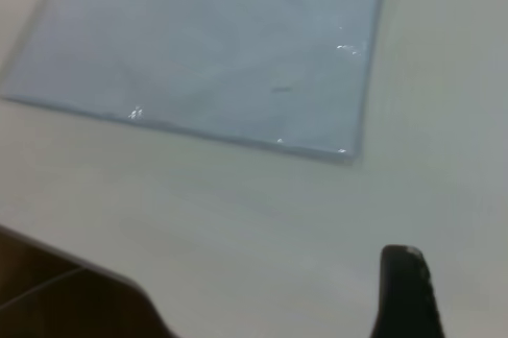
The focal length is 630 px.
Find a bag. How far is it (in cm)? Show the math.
Location: (198, 37)
Edge pixels: (41, 0), (371, 59)
Size in pixels = sqrt((371 - 41)**2 + (59 - 0)**2) = 335 px
True size ~ 31.3 cm
Distance from the camera = focal length * true size / size in pixels = 630 * 31.3 / 335 = 58.9 cm
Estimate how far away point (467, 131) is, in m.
0.56
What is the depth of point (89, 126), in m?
0.53
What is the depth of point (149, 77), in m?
0.56
